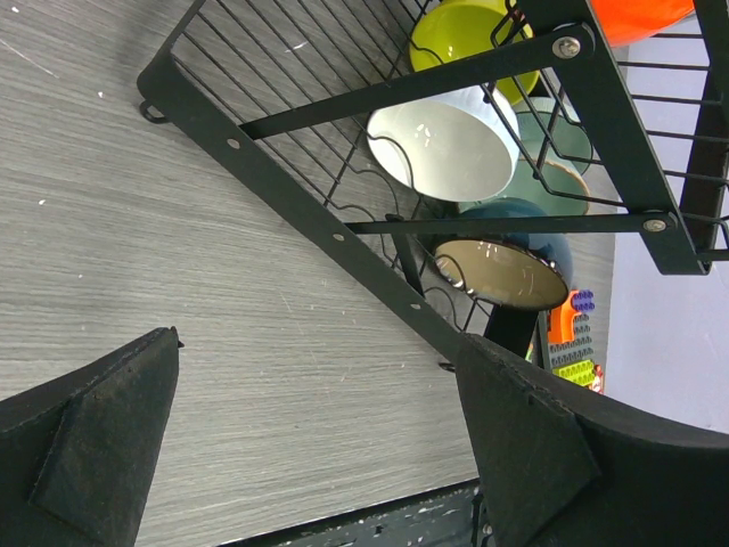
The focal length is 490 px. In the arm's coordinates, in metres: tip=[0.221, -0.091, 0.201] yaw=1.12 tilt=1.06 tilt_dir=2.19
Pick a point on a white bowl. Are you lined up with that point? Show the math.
White bowl: pixel (442, 143)
Where the gripper would land if lowered straight down: (108, 306)
Offset right in the picture ≈ 0.240 m
Offset up in the picture ≈ 0.128 m
Picture right, in the arm's axes = (cos(yaw), sin(yaw)) = (cos(1.12), sin(1.12)) = (0.436, 0.900)
Picture up, in the arm's axes = (-sin(yaw), cos(yaw)) = (-0.900, 0.436)
Move = offset right * picture right + offset up * picture up = 0.240 * (0.436, 0.900) + 0.128 * (-0.900, 0.436) = (-0.011, 0.272) m
Goal = tip + move = (0.221, -0.091) + (-0.011, 0.272) = (0.210, 0.181) m
Length of the move = sqrt((-0.011)^2 + 0.272^2) = 0.272 m
Lined up (within 0.02 m)? 0.272 >= 0.02, so no
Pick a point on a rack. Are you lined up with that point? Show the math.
Rack: pixel (271, 73)
Where the gripper would land if lowered straight down: (108, 306)
Offset right in the picture ≈ 0.111 m
Offset up in the picture ≈ 0.168 m
Picture right, in the arm's axes = (cos(yaw), sin(yaw)) = (cos(1.12), sin(1.12)) = (0.436, 0.900)
Picture up, in the arm's axes = (-sin(yaw), cos(yaw)) = (-0.900, 0.436)
Move = offset right * picture right + offset up * picture up = 0.111 * (0.436, 0.900) + 0.168 * (-0.900, 0.436) = (-0.103, 0.173) m
Goal = tip + move = (0.221, -0.091) + (-0.103, 0.173) = (0.118, 0.082) m
Length of the move = sqrt((-0.103)^2 + 0.173^2) = 0.201 m
Lined up (within 0.02 m)? 0.201 >= 0.02, so no
